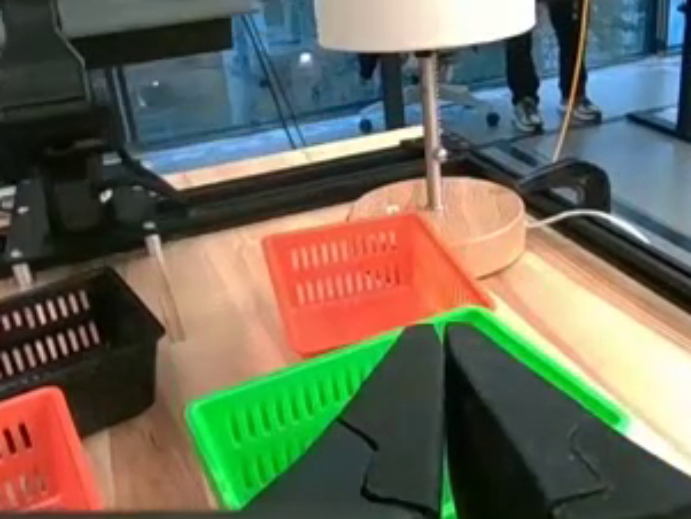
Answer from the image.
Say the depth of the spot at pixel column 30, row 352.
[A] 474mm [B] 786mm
[A] 474mm
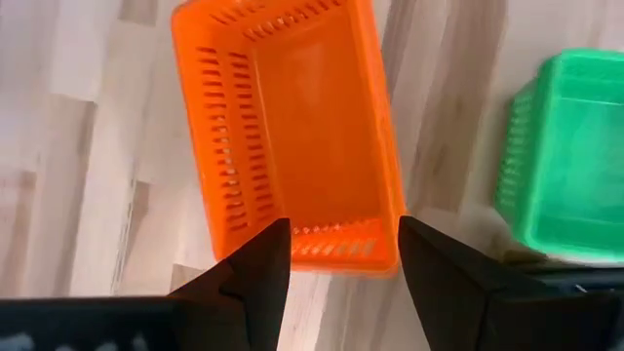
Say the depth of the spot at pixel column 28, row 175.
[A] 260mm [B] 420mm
[A] 260mm
